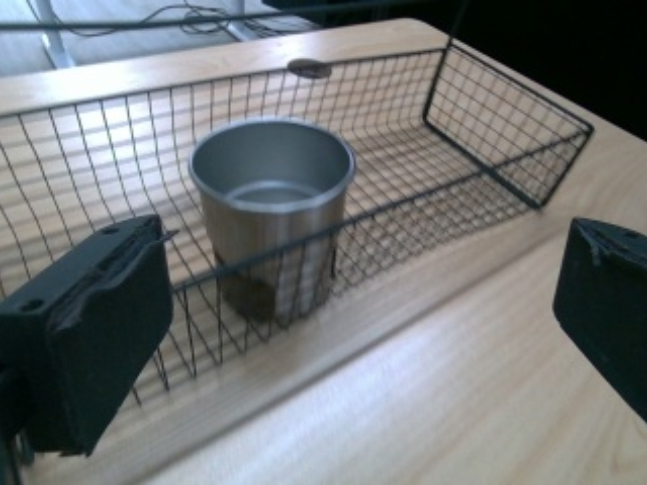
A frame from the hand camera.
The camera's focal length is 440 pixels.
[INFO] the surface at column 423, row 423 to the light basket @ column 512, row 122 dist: 34.6 cm
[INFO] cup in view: true
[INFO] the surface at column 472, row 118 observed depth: 44.0 cm
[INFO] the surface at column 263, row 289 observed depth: 22.1 cm
